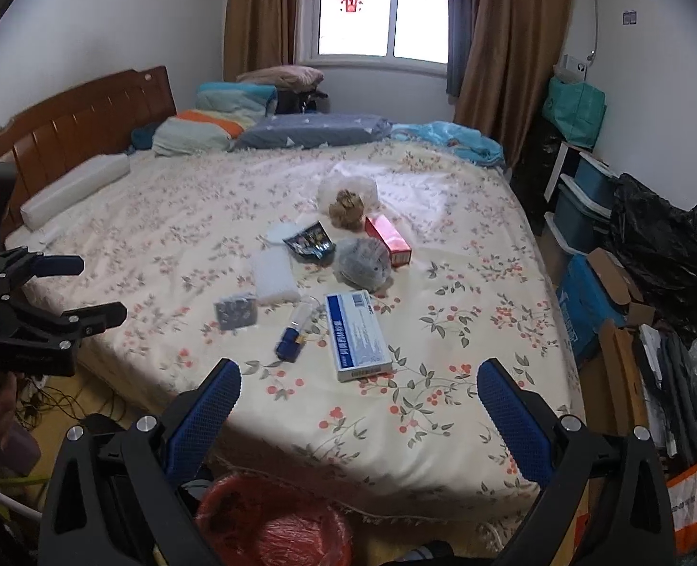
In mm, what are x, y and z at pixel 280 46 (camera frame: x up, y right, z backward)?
(1815, -538, -1679)

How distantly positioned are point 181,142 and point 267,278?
1.16 metres

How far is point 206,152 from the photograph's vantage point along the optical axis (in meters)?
1.14

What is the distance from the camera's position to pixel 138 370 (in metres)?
0.34

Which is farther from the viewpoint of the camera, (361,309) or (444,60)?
(444,60)

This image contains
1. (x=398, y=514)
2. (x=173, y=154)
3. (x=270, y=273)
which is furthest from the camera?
(x=173, y=154)

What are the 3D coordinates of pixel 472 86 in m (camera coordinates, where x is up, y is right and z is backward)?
(1.329, 0.833, -1.535)

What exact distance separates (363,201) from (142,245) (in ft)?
1.76

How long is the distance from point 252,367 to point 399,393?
18.6 centimetres

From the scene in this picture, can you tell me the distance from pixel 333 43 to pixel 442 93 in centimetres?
100.7

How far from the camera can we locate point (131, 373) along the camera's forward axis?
36.0cm

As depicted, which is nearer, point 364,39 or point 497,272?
point 497,272

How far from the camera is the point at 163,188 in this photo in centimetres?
85.4

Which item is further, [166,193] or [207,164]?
[207,164]

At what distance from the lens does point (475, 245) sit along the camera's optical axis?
22.92 inches

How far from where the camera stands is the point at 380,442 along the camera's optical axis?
11.38 inches

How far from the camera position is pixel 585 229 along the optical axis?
3.512 feet

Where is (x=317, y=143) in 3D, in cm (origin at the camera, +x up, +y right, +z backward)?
(54.6, -12.5, -106.3)

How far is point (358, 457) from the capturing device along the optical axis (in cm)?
27.9

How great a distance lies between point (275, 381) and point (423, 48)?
2.45 meters

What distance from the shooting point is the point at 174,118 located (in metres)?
1.17

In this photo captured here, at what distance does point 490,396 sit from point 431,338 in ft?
1.00

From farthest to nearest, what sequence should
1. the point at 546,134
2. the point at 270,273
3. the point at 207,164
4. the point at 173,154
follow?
the point at 546,134, the point at 173,154, the point at 207,164, the point at 270,273
